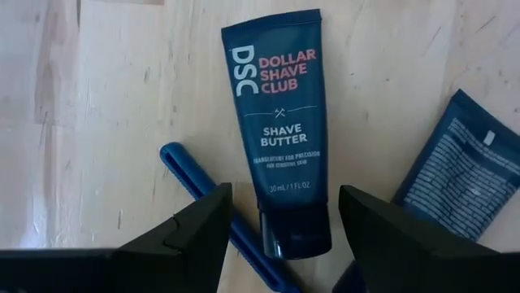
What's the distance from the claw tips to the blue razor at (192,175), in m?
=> 0.043 m
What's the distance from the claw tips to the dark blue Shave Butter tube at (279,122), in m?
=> 0.031 m
